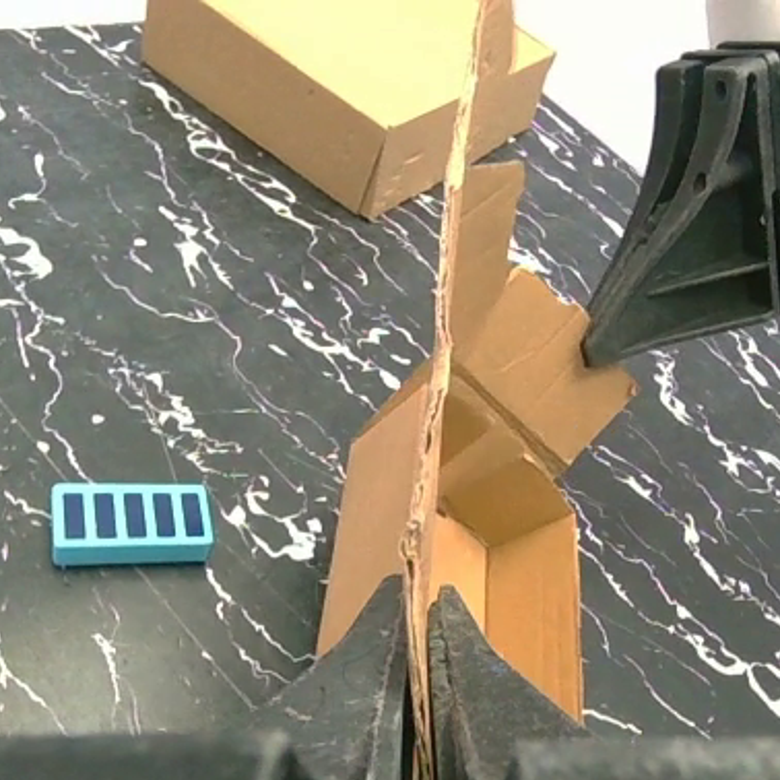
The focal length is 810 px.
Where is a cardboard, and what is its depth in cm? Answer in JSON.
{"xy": [347, 87], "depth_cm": 47.9}
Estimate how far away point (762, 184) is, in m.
0.306
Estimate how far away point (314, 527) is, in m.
0.357
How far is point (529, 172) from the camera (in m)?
0.638
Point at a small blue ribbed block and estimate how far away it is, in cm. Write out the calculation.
Position in the image: (104, 525)
Opposite edges: (52, 525), (211, 525)
Span in the image = 211 - 52 = 159 px
Real span ~ 5.7 cm
Distance from the camera = focal length * real span / span in the image = 810 * 5.7 / 159 = 29.0 cm
